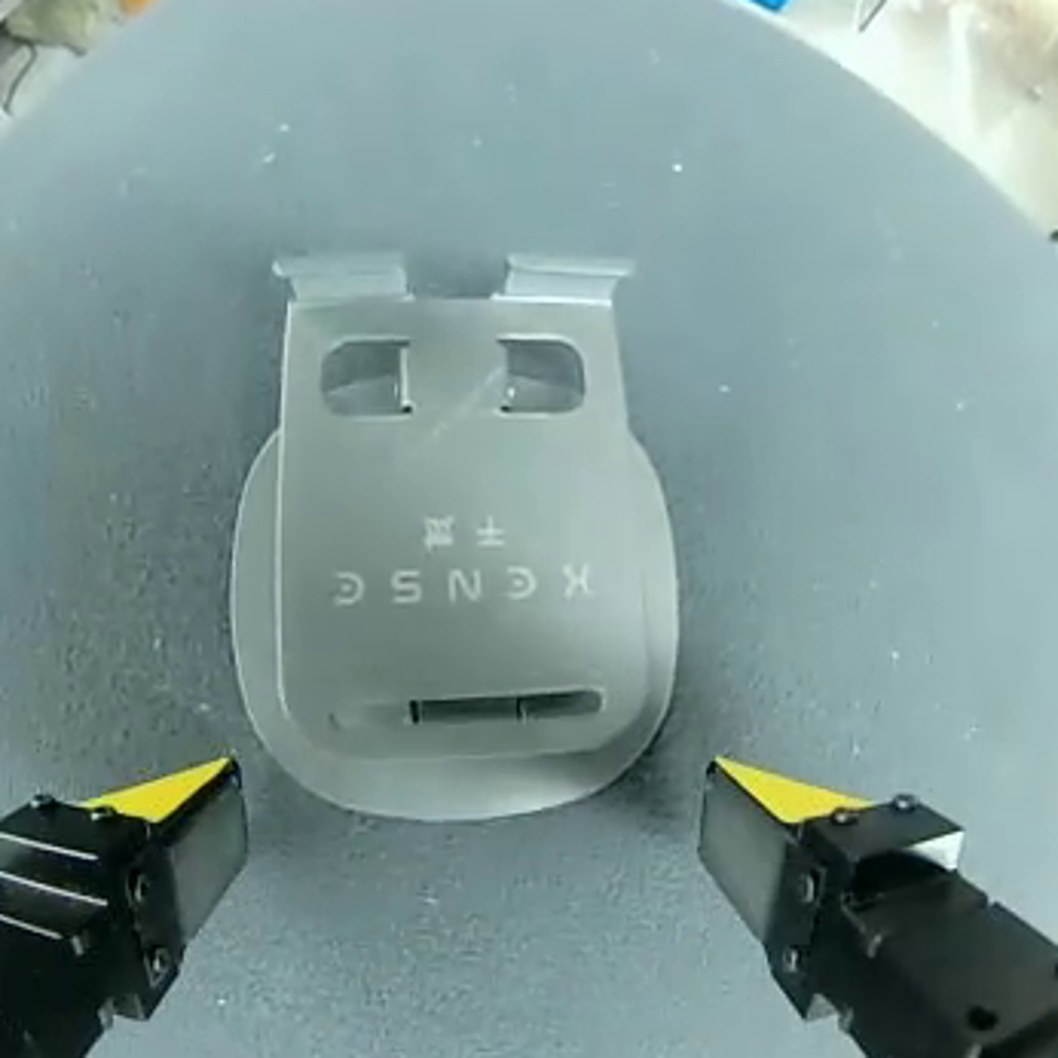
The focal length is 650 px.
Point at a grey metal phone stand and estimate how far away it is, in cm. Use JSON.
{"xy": [444, 591], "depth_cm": 10.0}
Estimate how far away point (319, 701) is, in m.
0.096
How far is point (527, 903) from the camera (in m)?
0.115
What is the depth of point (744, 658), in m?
0.125
